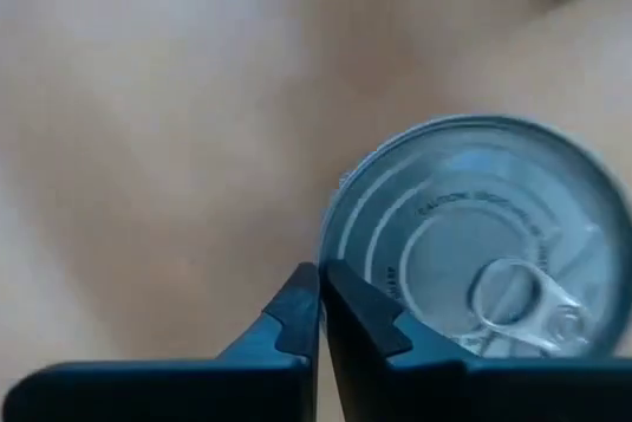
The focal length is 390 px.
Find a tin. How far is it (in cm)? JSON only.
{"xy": [480, 190], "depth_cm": 12.0}
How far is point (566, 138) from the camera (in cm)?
11.8
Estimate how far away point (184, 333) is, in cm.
14.0
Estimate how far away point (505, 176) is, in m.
0.12
